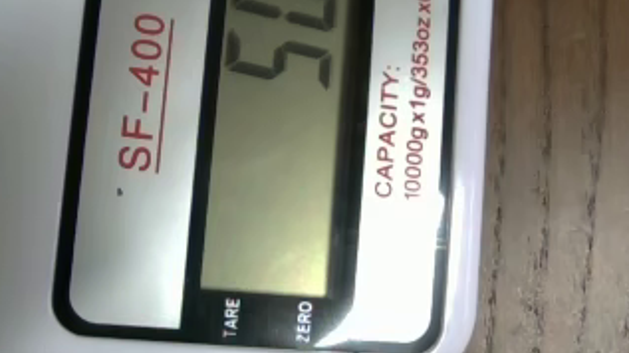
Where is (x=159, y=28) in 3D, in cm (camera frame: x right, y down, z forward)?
(-2.3, -2.1, 9.4)

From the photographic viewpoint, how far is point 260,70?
0.097 metres

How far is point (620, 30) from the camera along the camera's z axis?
12.7cm

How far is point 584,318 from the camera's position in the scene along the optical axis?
11.7 centimetres

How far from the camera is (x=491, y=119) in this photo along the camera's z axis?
4.75 inches

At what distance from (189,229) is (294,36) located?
1.31 inches

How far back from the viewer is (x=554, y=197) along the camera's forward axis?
0.120m

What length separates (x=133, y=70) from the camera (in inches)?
3.63

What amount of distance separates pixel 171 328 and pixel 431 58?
2.25 inches

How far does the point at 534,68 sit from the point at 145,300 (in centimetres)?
8.2

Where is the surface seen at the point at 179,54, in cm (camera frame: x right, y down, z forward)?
(-2.0, -1.8, 9.4)

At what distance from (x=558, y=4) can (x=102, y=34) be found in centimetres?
8.4

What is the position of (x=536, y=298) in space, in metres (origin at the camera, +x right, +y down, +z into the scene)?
(0.039, 0.022, 0.116)

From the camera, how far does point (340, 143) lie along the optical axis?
0.322ft

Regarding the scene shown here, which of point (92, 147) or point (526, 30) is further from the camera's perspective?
point (526, 30)

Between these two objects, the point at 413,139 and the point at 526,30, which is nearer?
the point at 413,139

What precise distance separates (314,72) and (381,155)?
0.016m

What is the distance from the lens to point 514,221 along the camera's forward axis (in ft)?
0.388

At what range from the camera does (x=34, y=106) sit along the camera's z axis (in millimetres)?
88

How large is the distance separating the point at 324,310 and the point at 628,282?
6.1 centimetres
